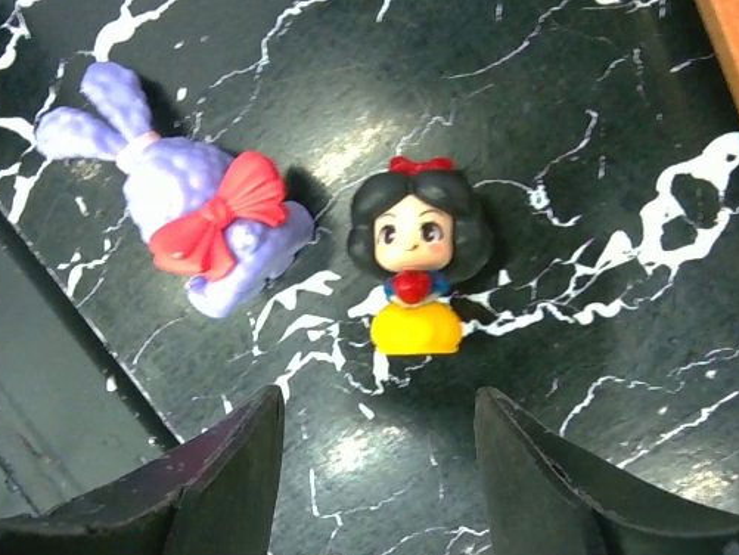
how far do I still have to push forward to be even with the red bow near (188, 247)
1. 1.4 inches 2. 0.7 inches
1.

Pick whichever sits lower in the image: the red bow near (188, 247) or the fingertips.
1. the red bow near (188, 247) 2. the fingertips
2.

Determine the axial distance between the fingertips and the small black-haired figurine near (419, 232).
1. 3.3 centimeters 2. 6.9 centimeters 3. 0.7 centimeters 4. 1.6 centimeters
1.

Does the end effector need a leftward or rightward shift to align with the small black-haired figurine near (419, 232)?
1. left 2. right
2.

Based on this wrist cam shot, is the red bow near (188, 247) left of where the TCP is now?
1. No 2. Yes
2.

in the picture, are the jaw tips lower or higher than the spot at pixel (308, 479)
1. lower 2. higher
2.

